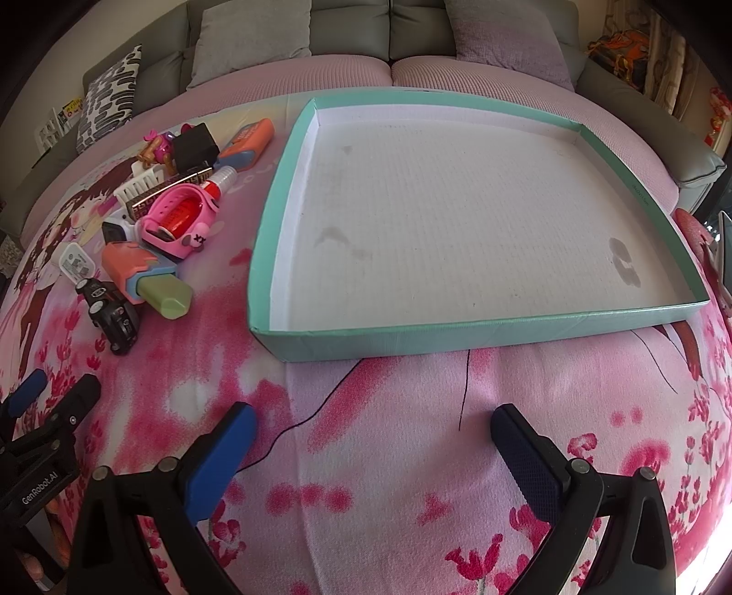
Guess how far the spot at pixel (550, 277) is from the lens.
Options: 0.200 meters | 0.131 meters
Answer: 0.131 meters
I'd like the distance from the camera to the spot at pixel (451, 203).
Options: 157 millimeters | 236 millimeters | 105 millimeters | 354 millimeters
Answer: 157 millimeters
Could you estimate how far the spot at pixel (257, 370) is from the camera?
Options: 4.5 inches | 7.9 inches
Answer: 4.5 inches
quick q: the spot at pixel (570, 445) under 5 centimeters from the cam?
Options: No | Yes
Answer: No
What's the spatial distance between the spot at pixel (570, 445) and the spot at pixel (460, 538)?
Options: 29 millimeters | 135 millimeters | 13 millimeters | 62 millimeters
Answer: 62 millimeters
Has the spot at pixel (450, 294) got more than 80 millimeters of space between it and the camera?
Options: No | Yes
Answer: Yes
